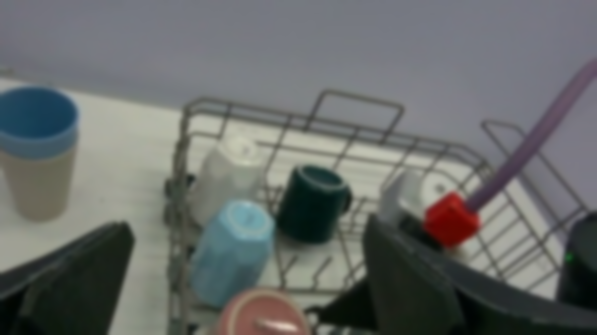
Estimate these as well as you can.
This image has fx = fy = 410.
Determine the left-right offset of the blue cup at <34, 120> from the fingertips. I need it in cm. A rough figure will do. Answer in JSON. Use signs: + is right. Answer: {"right_cm": -25}
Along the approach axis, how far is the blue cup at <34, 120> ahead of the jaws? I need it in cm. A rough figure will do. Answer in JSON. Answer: {"answer_cm": 28}
